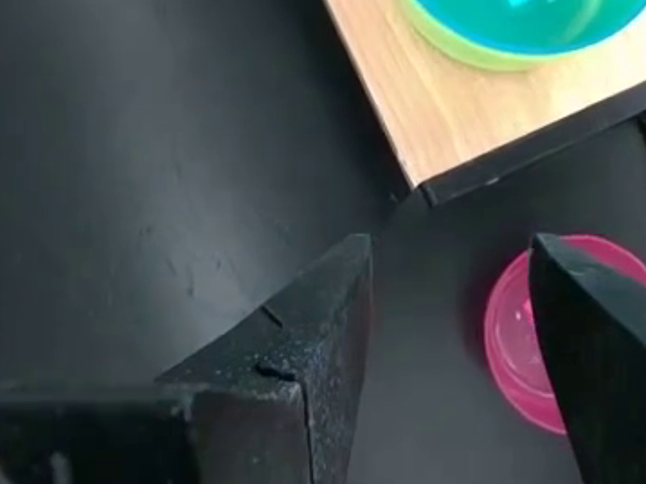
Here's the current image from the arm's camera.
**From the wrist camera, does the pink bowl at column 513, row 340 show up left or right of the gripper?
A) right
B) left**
A

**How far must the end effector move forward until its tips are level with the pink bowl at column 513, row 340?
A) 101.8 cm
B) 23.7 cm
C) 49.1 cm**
B

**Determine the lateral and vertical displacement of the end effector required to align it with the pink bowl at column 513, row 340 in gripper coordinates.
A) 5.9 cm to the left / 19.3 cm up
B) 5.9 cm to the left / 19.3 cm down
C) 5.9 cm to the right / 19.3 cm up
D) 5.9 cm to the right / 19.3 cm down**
D

